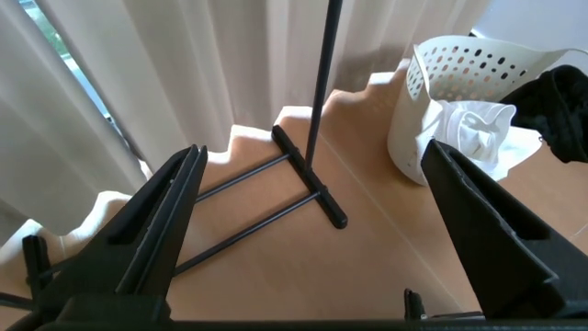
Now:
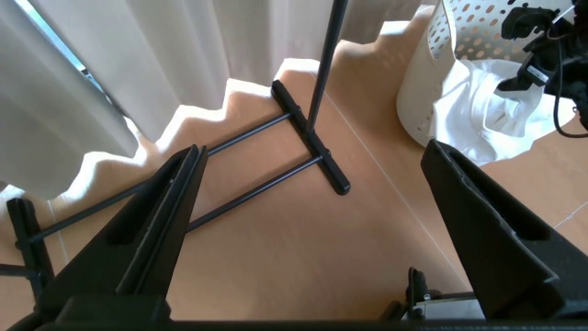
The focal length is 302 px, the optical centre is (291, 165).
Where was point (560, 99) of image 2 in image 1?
[526, 130]
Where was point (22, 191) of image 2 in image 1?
[37, 228]
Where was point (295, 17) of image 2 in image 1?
[291, 71]
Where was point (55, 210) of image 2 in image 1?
[66, 246]
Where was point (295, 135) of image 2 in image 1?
[294, 174]
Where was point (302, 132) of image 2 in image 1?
[301, 171]
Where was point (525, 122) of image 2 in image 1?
[497, 150]
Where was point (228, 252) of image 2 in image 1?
[230, 286]
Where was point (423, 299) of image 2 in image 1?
[419, 318]
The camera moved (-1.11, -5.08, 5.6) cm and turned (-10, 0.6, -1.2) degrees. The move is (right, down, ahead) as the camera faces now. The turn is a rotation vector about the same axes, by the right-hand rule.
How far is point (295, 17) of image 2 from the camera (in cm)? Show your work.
Same point in image 1: (291, 71)
Lens distortion: small
With the camera's turn undone = (291, 71) rotated by (10, -0.6, 1.2) degrees = (290, 9)
Parallax in y = 9 - 17 = -8 px, too small to triangulate
Depth ≈ 83.6 cm
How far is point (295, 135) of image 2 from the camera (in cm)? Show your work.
Same point in image 1: (294, 174)
Lens distortion: small
With the camera's turn undone = (294, 174) rotated by (10, -0.6, 1.2) degrees = (291, 121)
Parallax in y = 121 - 135 = -14 px
Pixels from centre = 121 - 165 = -44 px
Depth = (focal length × move down - pixels from centre × move ahead) / parallax = (302 × (-5.08) - (-44) × 5.6) / (-14) = (-1534.16 - (-246.4)) / (-14) = -1287.76 / (-14) = 92.0 cm
